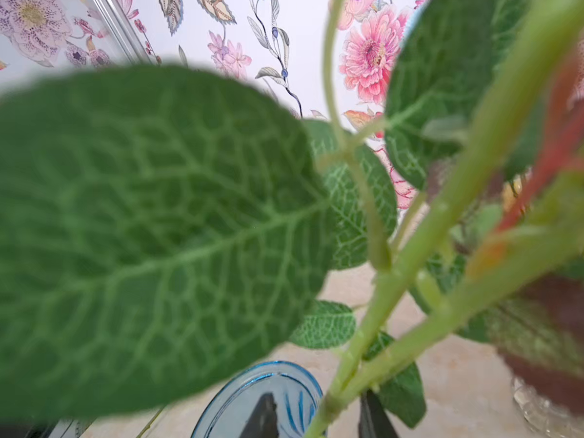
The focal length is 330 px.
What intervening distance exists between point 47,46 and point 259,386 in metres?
0.705

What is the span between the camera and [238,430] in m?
0.240

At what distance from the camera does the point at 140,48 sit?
2.399 feet

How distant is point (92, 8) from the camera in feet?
2.274

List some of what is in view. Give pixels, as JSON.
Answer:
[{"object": "leaves", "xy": [102, 241]}]

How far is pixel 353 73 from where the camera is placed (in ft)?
1.577

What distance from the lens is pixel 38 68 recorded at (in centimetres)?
63.0

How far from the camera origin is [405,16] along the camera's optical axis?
0.400 m

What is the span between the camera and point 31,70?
0.621 metres

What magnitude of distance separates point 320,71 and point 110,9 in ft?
1.579

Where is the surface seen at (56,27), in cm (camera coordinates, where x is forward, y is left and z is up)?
(64.9, 43.2, 32.9)

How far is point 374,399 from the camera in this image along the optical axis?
0.288ft

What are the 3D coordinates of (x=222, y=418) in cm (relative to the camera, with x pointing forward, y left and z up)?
(24.1, 5.0, -13.7)
